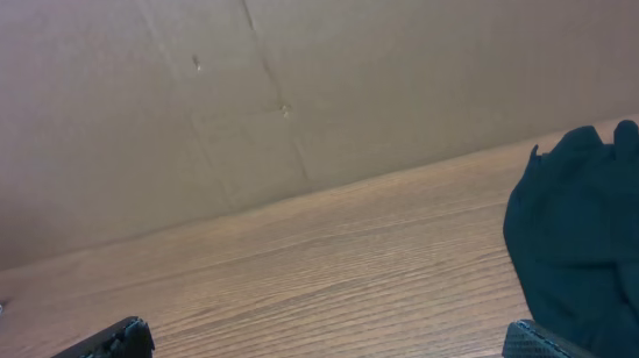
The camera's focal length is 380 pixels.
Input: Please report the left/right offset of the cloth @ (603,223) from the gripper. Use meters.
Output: Right 0.264 meters
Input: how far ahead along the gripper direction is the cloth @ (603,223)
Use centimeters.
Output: ~24.9 centimeters
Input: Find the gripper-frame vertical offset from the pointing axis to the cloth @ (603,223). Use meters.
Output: Down 0.098 meters
